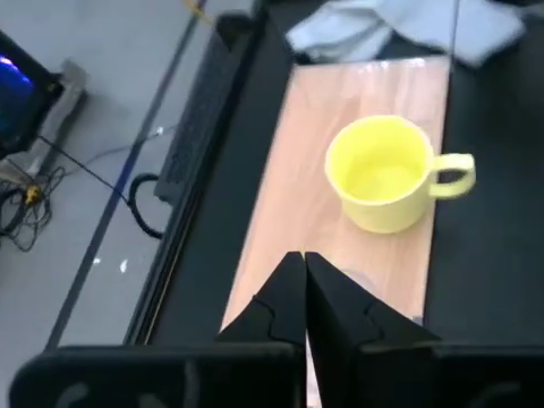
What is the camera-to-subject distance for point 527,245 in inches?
14.19

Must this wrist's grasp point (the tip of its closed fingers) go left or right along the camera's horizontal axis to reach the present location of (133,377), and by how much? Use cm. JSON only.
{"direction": "left", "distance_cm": 2.3}

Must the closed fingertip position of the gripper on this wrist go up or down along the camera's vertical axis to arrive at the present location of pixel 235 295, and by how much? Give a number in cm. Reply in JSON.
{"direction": "down", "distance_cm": 8.2}

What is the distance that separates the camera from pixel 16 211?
202.4 cm

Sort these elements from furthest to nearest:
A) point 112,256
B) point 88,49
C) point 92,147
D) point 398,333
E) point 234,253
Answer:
point 88,49
point 92,147
point 112,256
point 234,253
point 398,333

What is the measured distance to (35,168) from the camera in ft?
6.686

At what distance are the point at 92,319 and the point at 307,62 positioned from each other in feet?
4.816

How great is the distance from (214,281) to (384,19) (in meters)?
0.443

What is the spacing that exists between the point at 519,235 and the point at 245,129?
38.1cm

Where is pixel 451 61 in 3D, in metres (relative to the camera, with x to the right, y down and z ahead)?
(0.235, -0.186, 0.479)

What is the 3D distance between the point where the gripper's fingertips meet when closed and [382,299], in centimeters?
26.9

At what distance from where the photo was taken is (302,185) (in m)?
0.435

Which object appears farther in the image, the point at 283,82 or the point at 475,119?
the point at 283,82

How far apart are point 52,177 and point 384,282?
7.128 feet

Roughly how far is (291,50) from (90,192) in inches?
63.84

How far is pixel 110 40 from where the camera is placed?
246.5cm

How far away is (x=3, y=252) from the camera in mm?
1922

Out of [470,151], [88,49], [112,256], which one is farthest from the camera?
[88,49]

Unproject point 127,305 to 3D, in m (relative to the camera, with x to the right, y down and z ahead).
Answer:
(-0.596, 0.419, 1.501)

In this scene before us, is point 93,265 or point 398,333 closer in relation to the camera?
point 398,333

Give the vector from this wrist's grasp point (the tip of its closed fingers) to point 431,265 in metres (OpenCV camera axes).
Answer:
(0.158, 0.045, 0.276)

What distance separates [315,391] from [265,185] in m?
0.233

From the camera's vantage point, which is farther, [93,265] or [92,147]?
[92,147]

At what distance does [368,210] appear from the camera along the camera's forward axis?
31.0 cm

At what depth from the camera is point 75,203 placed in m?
1.885

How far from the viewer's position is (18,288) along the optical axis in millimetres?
1775

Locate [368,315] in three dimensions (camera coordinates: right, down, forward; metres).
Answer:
(0.018, 0.020, 0.067)
